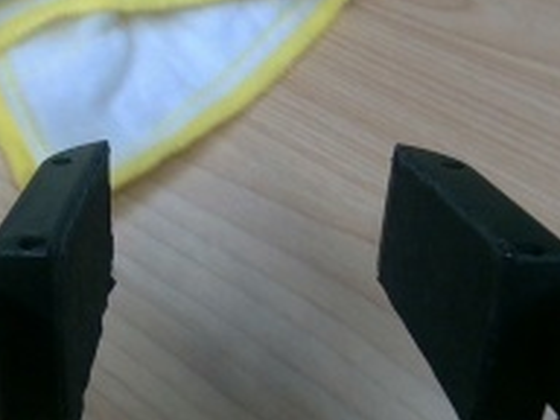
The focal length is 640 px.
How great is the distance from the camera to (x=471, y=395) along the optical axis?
0.273 ft

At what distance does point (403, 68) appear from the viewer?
194mm

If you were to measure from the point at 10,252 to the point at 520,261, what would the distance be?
58 millimetres

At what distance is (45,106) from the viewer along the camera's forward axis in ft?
0.519

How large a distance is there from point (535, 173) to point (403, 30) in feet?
0.190

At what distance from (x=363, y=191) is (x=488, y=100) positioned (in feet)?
0.170

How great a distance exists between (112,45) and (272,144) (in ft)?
0.172

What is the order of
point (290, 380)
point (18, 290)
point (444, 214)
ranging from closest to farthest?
point (18, 290) → point (444, 214) → point (290, 380)

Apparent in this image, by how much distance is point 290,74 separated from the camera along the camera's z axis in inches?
7.33

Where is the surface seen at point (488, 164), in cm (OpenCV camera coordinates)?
(5.6, -1.3, 18.1)

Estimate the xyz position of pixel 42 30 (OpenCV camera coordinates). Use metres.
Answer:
(-0.066, -0.050, 0.165)

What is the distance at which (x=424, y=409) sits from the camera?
0.147 m

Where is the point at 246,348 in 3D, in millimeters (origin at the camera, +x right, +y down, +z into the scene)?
(-8, 31, 146)

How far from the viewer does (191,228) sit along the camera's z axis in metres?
0.157

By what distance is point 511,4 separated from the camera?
0.214 m

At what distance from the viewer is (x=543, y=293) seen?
0.078 m

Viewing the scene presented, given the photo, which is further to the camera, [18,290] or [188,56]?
[188,56]

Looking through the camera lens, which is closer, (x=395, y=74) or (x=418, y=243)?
(x=418, y=243)

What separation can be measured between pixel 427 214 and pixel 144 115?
0.095m

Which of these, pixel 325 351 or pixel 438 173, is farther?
pixel 325 351

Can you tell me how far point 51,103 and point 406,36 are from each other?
0.110 m

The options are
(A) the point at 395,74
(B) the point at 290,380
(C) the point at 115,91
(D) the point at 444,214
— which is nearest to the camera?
(D) the point at 444,214

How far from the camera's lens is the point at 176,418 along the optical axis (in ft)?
0.447
